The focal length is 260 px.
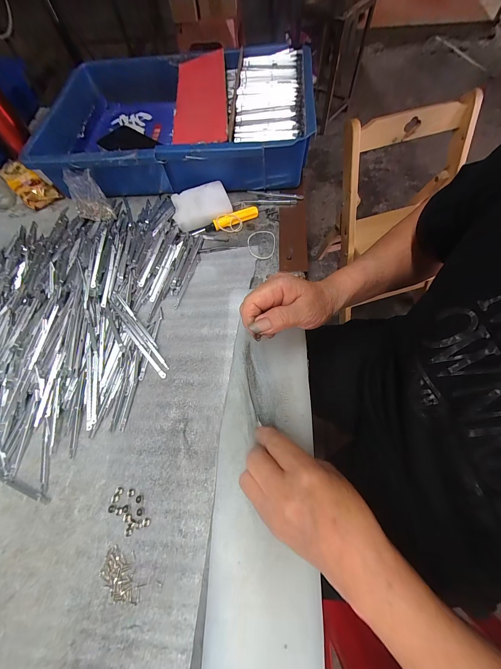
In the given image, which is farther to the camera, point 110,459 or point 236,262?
point 236,262

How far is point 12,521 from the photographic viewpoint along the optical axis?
250mm

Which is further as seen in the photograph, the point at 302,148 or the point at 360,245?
the point at 360,245

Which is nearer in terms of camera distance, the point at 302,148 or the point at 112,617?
the point at 112,617

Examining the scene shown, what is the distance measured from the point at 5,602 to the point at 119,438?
0.150m

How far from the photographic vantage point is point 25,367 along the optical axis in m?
0.285

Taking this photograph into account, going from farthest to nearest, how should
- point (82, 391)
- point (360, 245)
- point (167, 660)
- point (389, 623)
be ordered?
1. point (360, 245)
2. point (82, 391)
3. point (167, 660)
4. point (389, 623)

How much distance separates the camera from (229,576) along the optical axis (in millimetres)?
218

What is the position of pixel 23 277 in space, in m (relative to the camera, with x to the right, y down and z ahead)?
(-0.301, -0.075, 0.342)

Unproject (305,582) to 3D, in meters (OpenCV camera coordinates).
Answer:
(0.044, 0.201, 0.209)

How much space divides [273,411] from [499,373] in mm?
181

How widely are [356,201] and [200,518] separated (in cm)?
78.4

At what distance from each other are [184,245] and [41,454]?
0.293m

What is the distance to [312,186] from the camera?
125.8cm

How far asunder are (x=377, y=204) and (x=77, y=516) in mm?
1397

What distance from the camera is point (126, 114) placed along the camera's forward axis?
0.511 meters

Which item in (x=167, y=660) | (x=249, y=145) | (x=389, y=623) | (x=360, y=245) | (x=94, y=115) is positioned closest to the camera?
(x=389, y=623)

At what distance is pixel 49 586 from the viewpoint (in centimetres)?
22.8

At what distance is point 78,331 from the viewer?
30.7cm

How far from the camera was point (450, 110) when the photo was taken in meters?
0.601

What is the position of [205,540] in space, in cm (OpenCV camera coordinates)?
(-4.0, 18.6, 23.3)

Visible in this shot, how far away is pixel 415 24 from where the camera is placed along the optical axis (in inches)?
57.44

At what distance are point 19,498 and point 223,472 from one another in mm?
207
